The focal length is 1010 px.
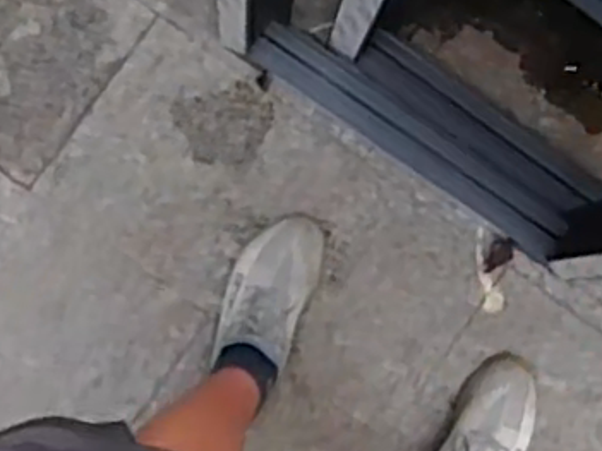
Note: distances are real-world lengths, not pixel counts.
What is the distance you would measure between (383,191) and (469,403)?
1.019 feet

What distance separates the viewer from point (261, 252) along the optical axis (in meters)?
1.373

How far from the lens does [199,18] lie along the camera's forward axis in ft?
4.589

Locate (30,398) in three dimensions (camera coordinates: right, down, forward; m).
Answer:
(-0.348, 0.224, 1.452)

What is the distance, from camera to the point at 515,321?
1.396 meters

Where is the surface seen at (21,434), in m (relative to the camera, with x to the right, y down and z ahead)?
(-0.220, 0.166, 0.893)

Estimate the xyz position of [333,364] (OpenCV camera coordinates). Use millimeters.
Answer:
(51, 187, 1420)

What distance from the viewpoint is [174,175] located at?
1417mm

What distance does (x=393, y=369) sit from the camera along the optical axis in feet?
4.649

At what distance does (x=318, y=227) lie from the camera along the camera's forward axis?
55.10 inches

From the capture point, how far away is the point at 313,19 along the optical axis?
54.45 inches

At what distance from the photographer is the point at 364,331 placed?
1417mm

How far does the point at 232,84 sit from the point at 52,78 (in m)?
0.236

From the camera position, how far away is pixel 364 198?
1.396m
